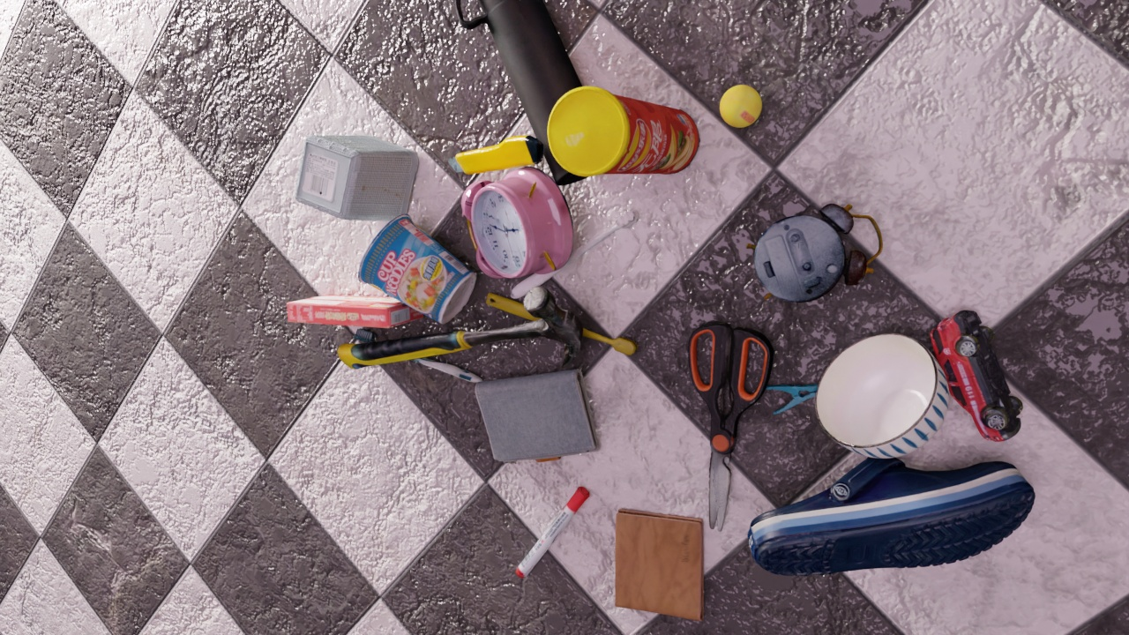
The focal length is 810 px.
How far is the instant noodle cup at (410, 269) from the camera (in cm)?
93.9
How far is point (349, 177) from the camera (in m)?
0.897
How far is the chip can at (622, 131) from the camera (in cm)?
74.6
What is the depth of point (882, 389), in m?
0.715
